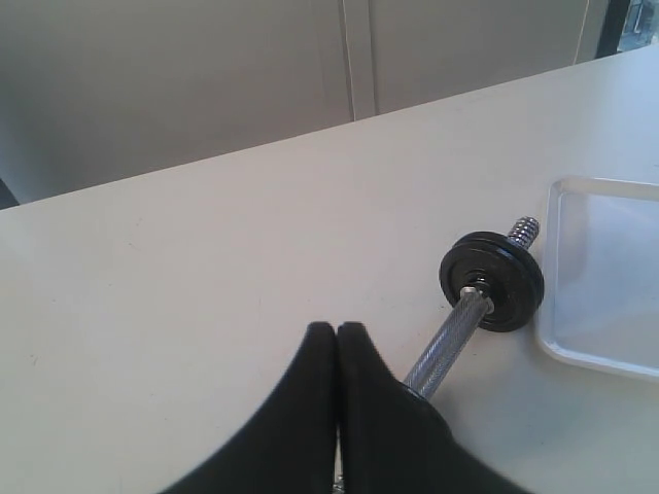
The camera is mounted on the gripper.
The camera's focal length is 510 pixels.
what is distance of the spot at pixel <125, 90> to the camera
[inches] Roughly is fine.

40 in

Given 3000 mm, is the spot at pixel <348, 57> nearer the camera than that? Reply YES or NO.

YES

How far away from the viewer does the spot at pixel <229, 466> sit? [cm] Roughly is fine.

6 cm

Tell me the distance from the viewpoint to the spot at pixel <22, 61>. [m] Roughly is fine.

0.93 m

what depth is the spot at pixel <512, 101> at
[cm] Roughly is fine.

82 cm

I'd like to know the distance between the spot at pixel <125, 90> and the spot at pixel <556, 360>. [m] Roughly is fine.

0.91 m

